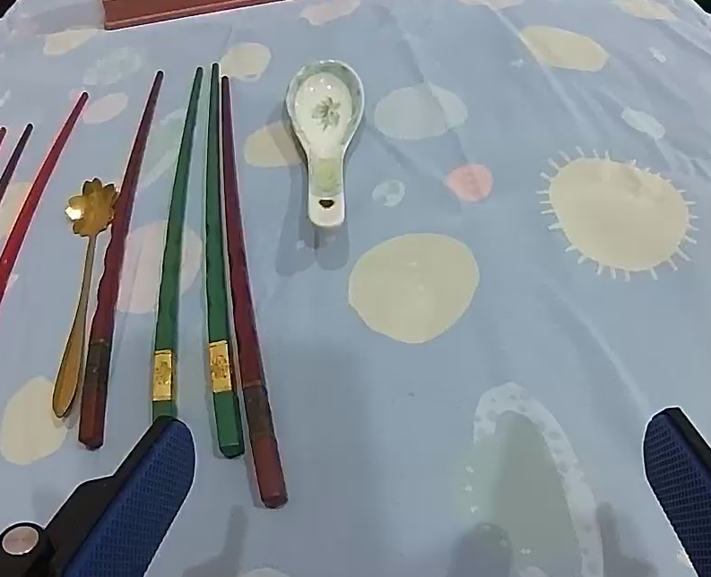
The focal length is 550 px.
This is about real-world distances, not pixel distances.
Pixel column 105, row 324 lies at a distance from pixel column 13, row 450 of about 61 millimetres.
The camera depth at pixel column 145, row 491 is 95 millimetres.
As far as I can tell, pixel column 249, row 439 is 169 millimetres from the camera.
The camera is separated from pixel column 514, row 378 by 173 millimetres.
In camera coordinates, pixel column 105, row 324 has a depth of 195 millimetres.
